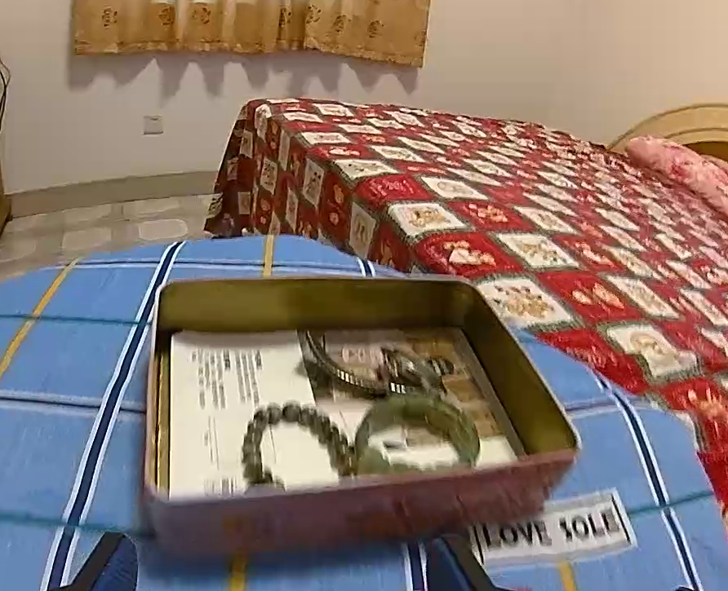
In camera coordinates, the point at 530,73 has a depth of 247 centimeters.
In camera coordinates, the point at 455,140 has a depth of 115 centimeters.
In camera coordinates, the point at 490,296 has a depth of 47 centimeters.
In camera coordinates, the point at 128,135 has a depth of 192 centimeters.
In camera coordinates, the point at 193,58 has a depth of 187 centimeters.
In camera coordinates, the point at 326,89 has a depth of 218 centimeters.
